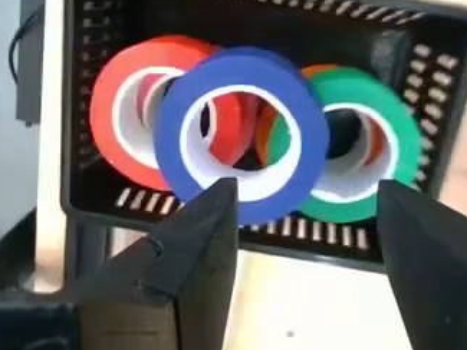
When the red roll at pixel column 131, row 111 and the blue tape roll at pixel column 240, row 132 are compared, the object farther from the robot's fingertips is the red roll.
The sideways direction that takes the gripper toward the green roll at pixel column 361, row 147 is right.
